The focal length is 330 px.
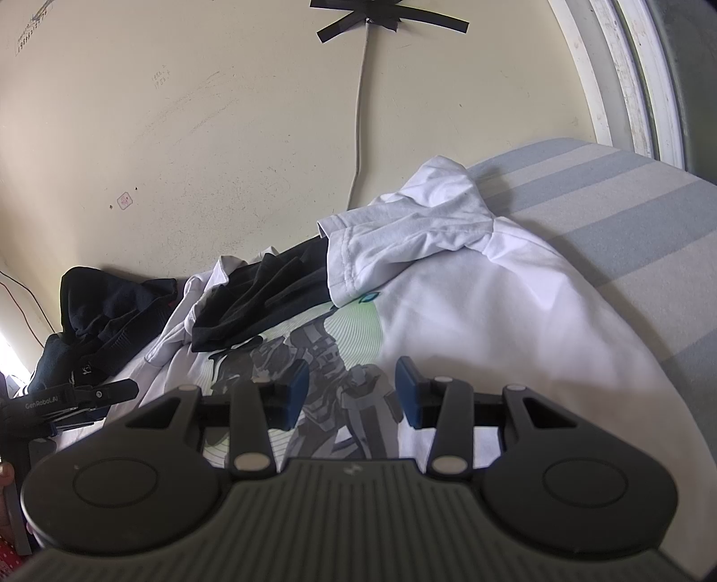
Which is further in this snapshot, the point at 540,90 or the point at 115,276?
the point at 115,276

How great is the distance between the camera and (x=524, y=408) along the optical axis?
0.247 feet

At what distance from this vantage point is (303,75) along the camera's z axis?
0.350 meters

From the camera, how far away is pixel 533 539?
3.5 centimetres

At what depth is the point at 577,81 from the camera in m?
0.302

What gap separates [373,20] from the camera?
30.4cm

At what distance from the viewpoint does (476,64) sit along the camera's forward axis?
317mm

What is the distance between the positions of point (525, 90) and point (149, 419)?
1.547 ft

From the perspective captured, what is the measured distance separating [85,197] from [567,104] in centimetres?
81.9

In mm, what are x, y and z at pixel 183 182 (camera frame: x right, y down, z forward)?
(-272, -178, 437)

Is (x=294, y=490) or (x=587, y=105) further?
(x=587, y=105)

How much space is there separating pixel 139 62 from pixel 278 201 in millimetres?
356

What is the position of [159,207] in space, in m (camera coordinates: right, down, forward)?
(-0.331, -0.150, 0.460)

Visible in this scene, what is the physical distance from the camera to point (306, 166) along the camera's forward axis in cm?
40.9

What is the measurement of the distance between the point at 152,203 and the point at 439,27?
50.5 centimetres

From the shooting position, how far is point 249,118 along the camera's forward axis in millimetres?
384

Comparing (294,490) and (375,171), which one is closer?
(294,490)

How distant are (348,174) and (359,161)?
2.3 centimetres

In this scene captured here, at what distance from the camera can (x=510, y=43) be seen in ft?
0.960

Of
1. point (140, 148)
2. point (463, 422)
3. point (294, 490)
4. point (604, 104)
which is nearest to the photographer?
point (294, 490)

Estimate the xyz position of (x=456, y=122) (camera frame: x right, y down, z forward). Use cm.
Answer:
(12.1, -21.8, 35.8)

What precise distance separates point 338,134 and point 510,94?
23.0cm

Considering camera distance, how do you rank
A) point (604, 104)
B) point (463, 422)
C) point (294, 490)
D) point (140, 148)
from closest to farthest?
point (294, 490)
point (463, 422)
point (604, 104)
point (140, 148)
